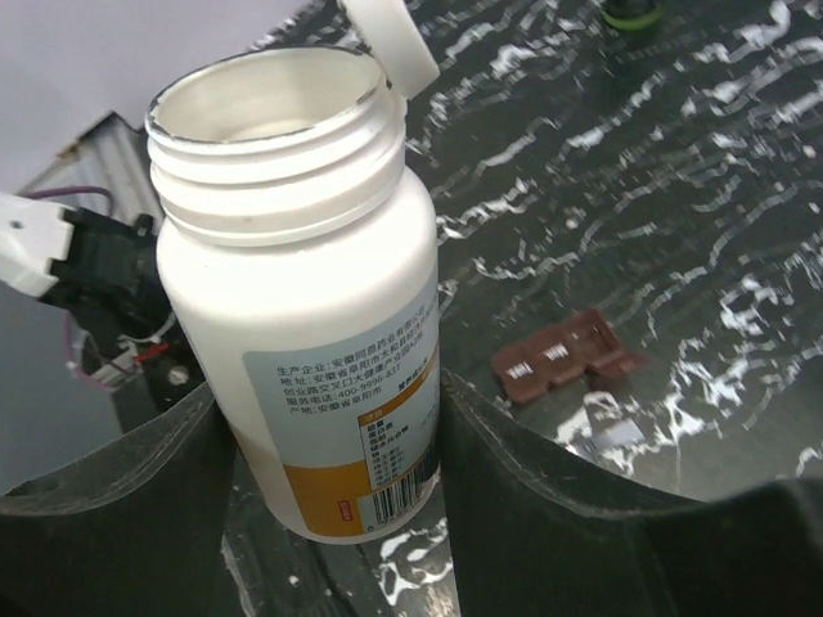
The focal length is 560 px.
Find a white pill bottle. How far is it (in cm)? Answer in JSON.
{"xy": [300, 250], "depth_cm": 8.2}
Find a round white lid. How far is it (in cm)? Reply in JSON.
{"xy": [417, 67], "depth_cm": 8.1}
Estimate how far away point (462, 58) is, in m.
0.563
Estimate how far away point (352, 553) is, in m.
0.422
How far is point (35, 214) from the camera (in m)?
0.429
